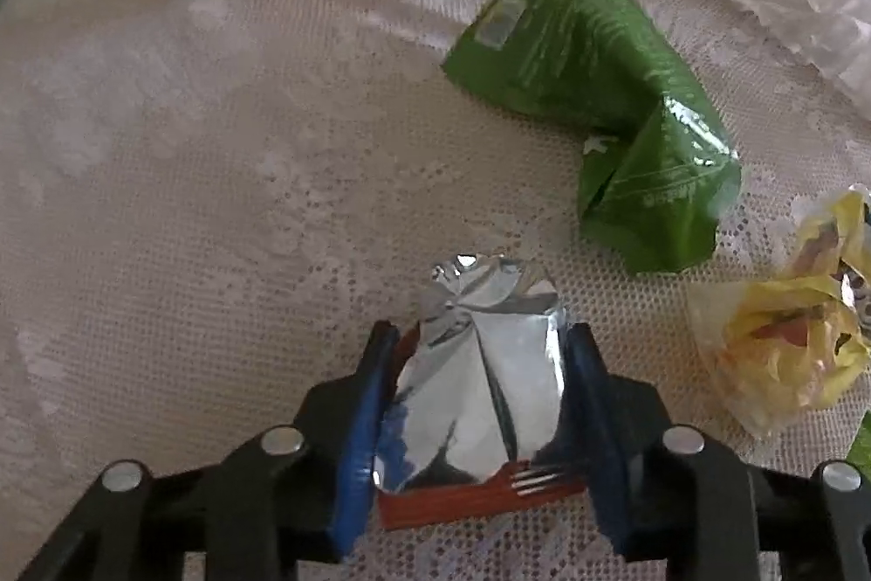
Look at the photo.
Q: If the silver foil wrapper at 481,388 is dragged toward the snack wrapper at 782,345, which side of the silver foil wrapper at 481,388 leads, left or right?
A: Right.
Q: Suppose someone at the camera is told the snack wrapper at 782,345 is leftward of the silver foil wrapper at 481,388. Were they told the truth?
A: No.
